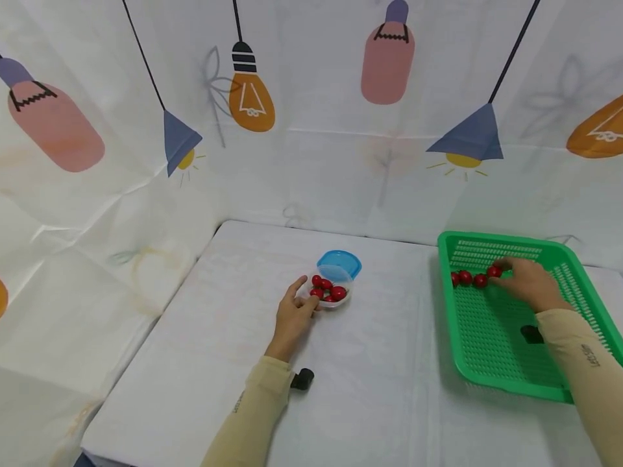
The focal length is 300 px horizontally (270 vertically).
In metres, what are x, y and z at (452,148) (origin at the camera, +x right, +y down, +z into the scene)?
(0.265, -0.177, 0.561)

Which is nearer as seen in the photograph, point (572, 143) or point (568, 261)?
point (572, 143)

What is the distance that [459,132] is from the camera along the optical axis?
1.752 feet

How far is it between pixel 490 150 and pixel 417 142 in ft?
0.42

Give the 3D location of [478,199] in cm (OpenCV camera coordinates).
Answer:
(35.6, -8.1, 63.5)

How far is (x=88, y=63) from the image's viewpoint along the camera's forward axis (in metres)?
0.39

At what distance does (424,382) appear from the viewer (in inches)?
21.21

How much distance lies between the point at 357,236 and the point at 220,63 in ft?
1.74

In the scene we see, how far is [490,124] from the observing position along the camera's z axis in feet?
1.67

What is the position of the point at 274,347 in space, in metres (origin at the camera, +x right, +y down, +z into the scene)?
(-0.061, 0.211, 0.490)

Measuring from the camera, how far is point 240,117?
60.7cm

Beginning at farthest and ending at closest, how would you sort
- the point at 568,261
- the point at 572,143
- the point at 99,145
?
the point at 568,261 > the point at 572,143 > the point at 99,145

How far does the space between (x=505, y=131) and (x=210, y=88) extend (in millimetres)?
543

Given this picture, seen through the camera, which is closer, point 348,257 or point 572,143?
point 572,143

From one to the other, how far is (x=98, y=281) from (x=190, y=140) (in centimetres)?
33.8

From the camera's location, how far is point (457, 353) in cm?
47.4

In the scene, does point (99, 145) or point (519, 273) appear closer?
point (99, 145)

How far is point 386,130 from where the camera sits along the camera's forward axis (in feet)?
1.83

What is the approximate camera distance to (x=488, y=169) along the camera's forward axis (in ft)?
1.92

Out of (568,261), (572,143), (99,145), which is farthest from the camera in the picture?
(568,261)

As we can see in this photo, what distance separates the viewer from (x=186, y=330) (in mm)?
614

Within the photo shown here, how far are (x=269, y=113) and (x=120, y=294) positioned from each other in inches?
18.22

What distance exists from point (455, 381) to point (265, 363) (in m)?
0.35
